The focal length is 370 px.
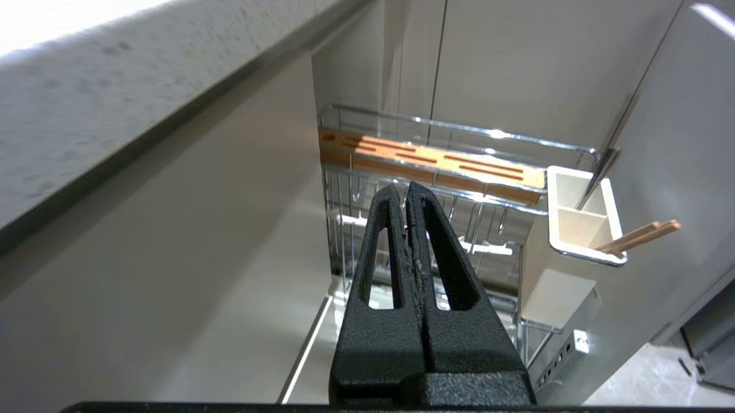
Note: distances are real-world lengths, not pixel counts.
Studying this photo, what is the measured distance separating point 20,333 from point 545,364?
2.573 ft

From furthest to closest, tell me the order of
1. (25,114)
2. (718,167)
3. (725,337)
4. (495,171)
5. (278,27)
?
(725,337), (495,171), (718,167), (278,27), (25,114)

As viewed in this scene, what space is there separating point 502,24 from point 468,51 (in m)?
0.066

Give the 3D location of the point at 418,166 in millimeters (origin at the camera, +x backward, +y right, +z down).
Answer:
(-547, 76, -68)

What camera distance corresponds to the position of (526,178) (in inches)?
20.21

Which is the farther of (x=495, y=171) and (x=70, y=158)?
(x=495, y=171)

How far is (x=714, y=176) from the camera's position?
0.363 meters

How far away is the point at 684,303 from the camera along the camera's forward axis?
37.4cm

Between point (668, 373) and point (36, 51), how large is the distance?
120.9cm

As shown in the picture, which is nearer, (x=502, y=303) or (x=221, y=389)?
(x=221, y=389)

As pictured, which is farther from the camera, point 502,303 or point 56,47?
point 502,303

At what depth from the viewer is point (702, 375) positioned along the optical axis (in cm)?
89.3

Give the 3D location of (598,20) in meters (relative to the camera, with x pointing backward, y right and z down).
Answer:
(-0.552, 0.346, -0.290)

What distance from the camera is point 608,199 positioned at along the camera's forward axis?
0.494m

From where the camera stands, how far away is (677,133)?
444 mm

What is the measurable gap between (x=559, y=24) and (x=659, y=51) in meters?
0.151

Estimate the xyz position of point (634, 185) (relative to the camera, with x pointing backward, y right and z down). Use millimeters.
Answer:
(-532, 385, -40)

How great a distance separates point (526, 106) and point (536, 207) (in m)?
0.239

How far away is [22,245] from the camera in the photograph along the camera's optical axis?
14.0 centimetres

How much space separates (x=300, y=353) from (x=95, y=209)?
40.1cm

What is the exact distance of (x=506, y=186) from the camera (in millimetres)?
517

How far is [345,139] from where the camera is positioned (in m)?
0.584

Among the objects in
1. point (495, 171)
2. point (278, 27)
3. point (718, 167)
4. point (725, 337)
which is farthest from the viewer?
point (725, 337)
